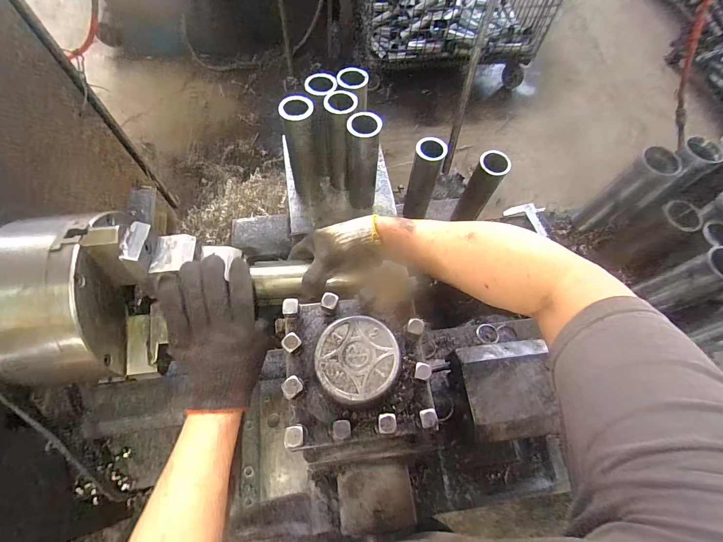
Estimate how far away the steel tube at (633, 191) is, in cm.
62.0
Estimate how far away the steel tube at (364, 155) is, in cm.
53.8
